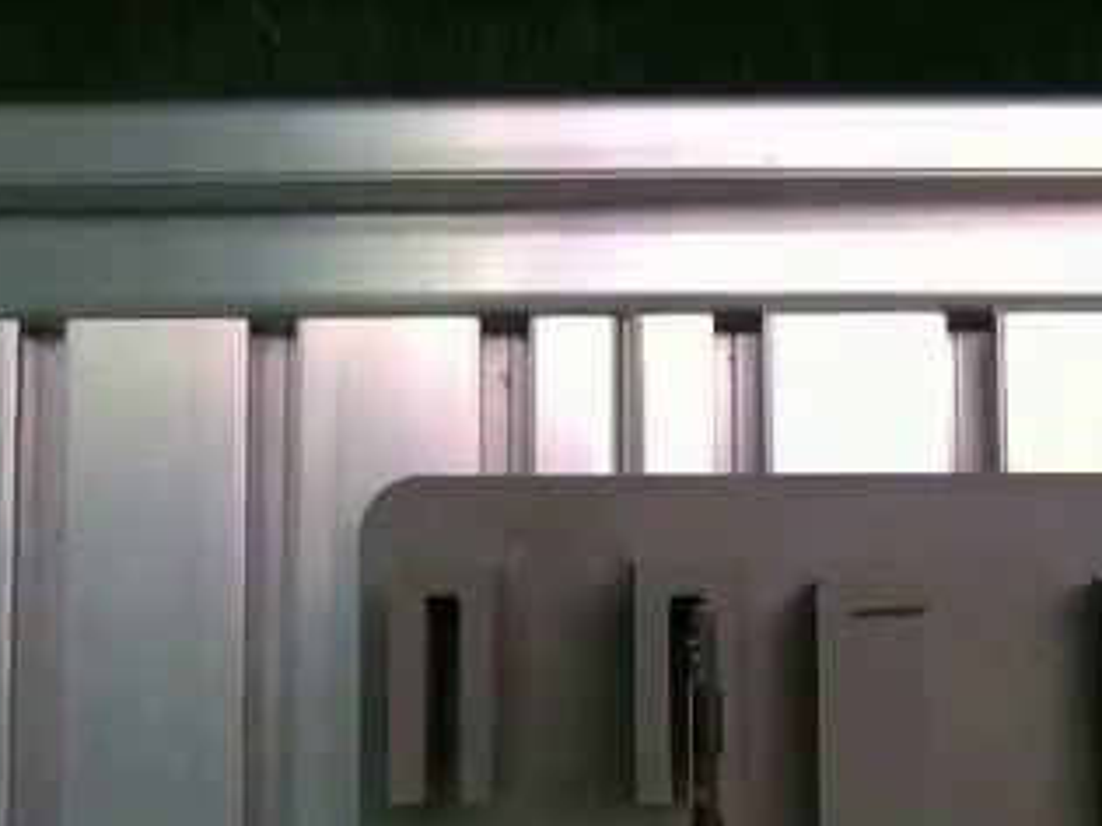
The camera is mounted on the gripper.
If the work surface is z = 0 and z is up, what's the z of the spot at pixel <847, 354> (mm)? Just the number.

0

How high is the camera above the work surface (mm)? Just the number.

233

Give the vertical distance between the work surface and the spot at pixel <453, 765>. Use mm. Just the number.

21

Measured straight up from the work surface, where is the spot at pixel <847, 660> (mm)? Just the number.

16

